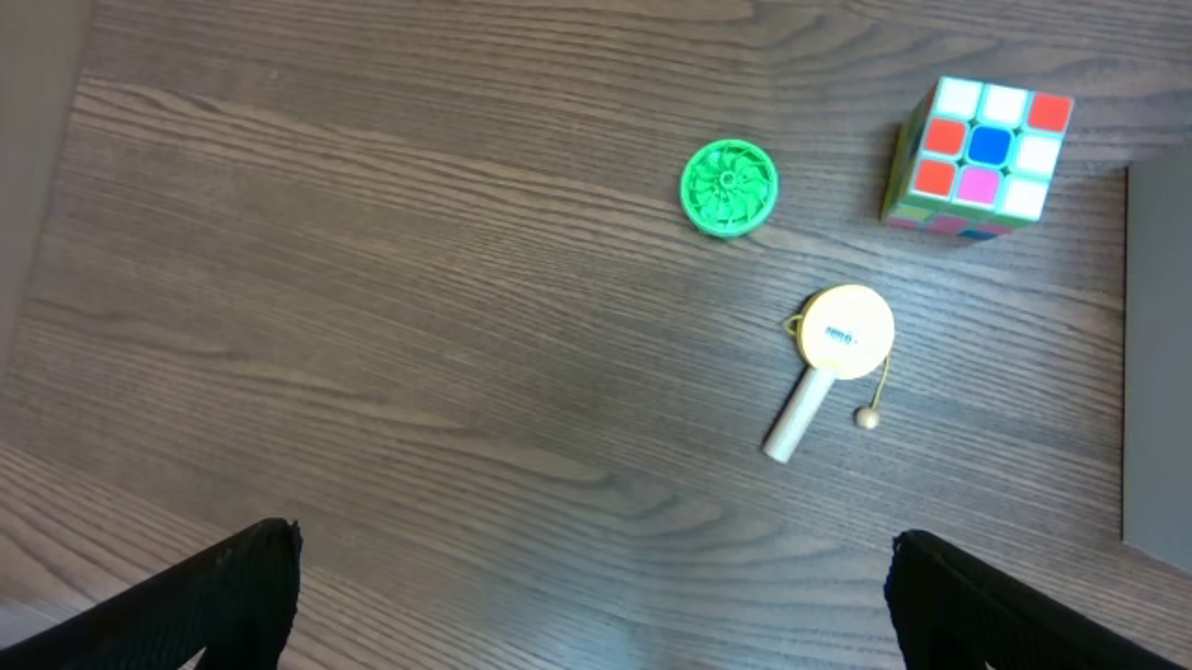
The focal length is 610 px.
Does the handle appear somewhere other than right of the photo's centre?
no
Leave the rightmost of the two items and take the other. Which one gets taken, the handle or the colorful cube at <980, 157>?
the handle
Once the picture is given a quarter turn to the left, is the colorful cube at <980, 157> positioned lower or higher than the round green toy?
higher
